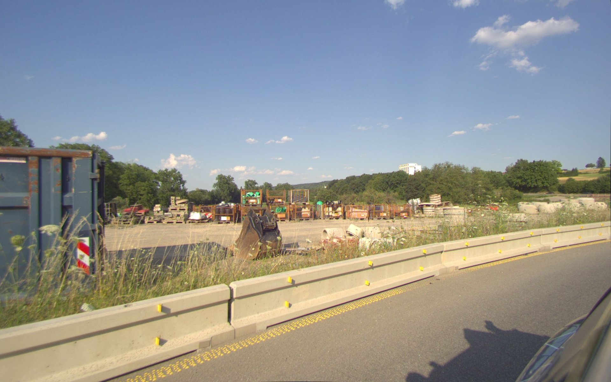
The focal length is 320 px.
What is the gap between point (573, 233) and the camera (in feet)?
27.6

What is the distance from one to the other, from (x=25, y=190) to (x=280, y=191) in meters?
16.5

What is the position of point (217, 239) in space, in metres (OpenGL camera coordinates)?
(-2.97, -1.79, -11.18)

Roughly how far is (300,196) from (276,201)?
1.66m

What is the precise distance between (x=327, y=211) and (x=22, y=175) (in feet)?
56.1

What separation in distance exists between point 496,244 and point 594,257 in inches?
86.6

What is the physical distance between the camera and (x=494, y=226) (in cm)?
836

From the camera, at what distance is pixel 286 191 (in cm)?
2082

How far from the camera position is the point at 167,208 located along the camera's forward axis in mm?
20769

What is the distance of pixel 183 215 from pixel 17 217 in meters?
14.8

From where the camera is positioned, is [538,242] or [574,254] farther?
[538,242]

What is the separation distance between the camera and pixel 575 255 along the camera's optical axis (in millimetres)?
6918

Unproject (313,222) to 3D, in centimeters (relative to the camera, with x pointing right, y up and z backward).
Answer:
(73, -194, -1820)

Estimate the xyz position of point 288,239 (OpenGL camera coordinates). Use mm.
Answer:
(-446, -1763, -11111)

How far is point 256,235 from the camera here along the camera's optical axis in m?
7.72

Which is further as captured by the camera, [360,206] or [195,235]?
[360,206]

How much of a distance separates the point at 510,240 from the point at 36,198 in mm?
8566

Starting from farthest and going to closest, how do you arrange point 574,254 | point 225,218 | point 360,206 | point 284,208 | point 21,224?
point 360,206
point 284,208
point 225,218
point 574,254
point 21,224

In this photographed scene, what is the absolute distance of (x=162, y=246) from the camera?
9881mm

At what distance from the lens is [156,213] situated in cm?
2013

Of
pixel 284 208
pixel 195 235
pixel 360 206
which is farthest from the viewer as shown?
pixel 360 206

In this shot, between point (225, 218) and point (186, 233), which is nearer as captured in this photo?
point (186, 233)

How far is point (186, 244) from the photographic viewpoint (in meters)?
10.3
